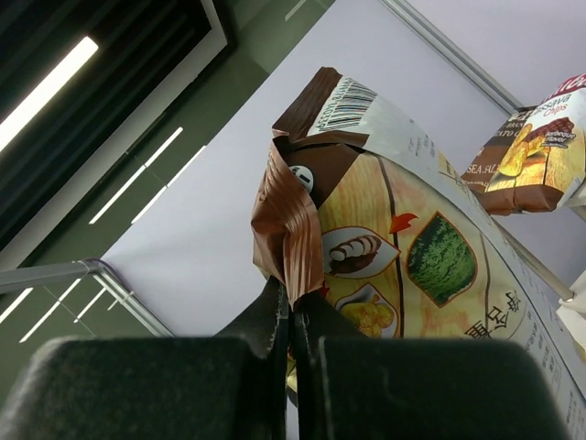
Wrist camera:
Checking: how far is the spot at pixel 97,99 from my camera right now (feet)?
6.8 ft
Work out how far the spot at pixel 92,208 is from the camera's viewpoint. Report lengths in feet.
8.3 ft
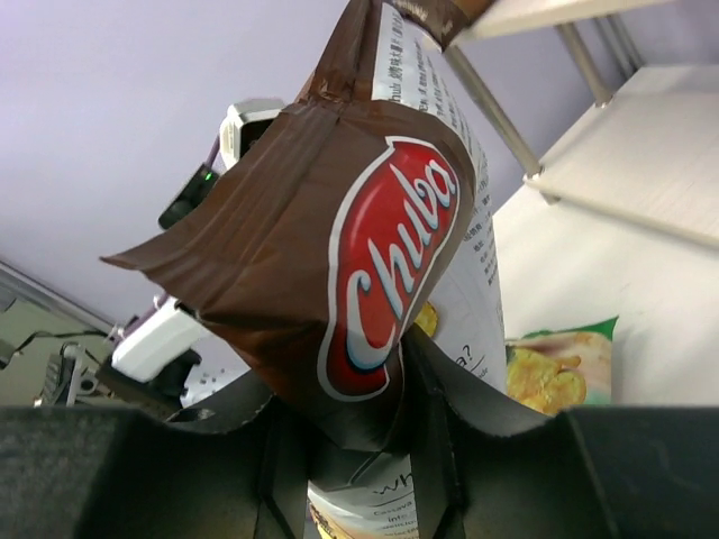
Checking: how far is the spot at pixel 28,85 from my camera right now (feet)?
2.1 ft
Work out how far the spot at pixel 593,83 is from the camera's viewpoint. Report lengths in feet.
2.3 ft
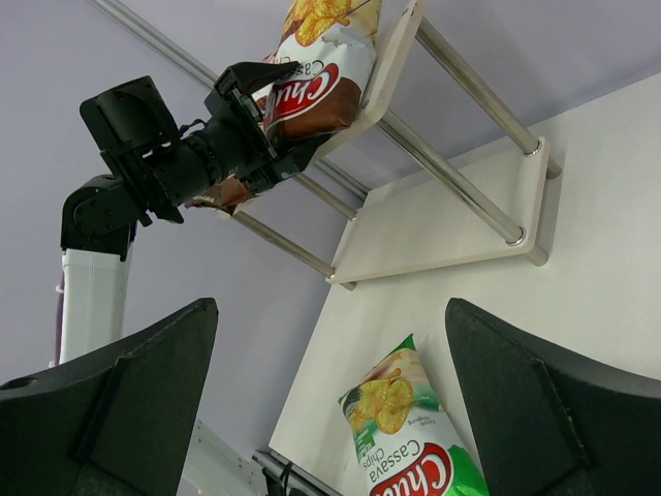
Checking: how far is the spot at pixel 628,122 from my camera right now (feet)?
1.9 ft
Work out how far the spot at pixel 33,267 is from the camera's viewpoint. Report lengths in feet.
2.5 ft
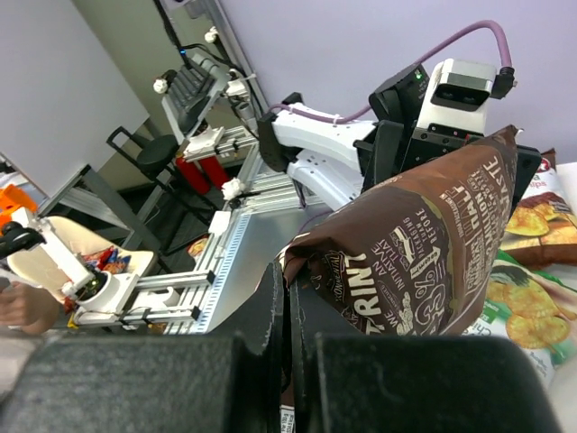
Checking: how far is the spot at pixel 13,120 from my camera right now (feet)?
5.8 ft
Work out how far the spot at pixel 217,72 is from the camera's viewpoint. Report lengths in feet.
2.7 ft
